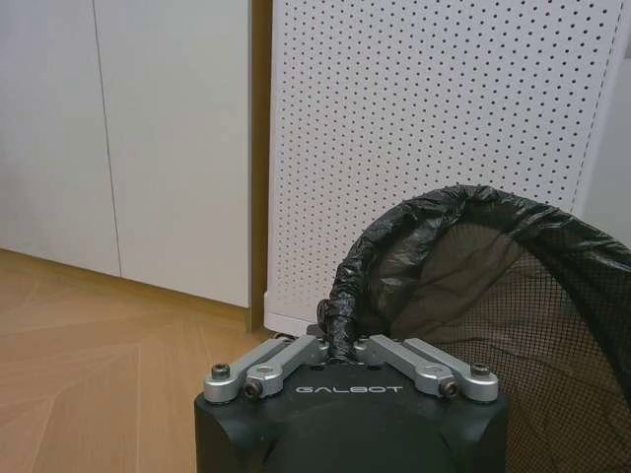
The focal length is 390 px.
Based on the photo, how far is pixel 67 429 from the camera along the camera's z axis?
2.100 feet

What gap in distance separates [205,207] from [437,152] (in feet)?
1.699

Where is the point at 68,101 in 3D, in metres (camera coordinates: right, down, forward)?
(-0.616, -0.349, 0.957)

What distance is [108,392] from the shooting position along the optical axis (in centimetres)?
72.9

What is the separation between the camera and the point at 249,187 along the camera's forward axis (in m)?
0.828

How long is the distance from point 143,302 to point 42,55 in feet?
2.191

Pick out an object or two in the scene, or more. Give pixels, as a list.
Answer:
- trash bin [473, 286]

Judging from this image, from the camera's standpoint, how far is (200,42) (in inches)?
30.80

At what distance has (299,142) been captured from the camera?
0.731 metres

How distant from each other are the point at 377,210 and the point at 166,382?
532mm

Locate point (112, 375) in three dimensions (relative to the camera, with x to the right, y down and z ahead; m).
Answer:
(-0.411, 0.271, 0.778)

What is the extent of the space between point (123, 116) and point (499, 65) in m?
0.799

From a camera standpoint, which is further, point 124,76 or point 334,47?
point 124,76

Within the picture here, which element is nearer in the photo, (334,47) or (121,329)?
(334,47)

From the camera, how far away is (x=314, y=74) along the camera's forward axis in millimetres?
689

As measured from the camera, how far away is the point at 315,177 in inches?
28.99

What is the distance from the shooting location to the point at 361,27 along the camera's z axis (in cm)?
64.1

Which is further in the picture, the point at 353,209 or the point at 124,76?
the point at 124,76
